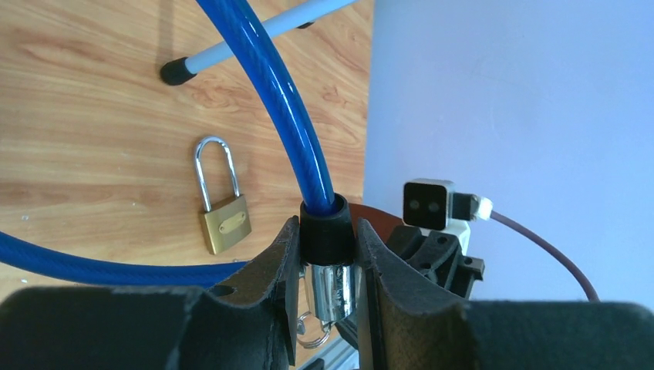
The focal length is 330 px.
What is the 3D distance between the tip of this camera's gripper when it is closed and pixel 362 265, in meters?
0.042

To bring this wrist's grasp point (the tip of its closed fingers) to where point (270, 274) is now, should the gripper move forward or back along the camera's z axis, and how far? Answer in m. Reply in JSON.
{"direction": "back", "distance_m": 0.064}

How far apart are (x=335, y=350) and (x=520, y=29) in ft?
2.244

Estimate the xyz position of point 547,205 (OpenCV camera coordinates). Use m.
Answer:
(0.385, 0.031, 0.593)

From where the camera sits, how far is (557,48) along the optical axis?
1.932 feet

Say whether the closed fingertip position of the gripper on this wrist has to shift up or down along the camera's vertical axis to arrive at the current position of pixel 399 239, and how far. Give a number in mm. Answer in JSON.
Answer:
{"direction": "down", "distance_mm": 23}

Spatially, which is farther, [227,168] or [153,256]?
[227,168]

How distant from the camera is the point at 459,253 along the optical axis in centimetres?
24.9

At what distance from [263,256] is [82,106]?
8.60 inches

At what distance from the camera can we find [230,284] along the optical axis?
78mm

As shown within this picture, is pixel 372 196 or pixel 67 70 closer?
pixel 67 70

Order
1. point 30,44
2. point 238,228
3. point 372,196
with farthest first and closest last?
1. point 372,196
2. point 238,228
3. point 30,44

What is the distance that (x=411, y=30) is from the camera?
2.335 ft

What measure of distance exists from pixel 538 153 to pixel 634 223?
0.180 metres

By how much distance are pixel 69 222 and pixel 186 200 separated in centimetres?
9.6

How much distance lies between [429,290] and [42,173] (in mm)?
255

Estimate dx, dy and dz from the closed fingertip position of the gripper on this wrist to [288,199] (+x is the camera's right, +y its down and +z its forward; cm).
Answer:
(-5.9, -0.2, 31.0)

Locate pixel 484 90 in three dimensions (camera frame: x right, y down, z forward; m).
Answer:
(0.295, -0.190, 0.645)

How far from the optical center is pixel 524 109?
2.010 feet

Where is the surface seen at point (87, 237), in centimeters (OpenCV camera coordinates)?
(-17.8, 3.6, 24.0)

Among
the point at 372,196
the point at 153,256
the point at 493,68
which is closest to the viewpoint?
the point at 153,256

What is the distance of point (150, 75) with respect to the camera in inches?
10.80

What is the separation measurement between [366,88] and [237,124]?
15.05 inches

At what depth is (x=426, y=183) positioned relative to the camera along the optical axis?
0.294 m

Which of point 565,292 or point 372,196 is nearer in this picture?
point 565,292

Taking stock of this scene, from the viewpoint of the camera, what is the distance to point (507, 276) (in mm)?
620

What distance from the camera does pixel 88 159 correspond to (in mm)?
238
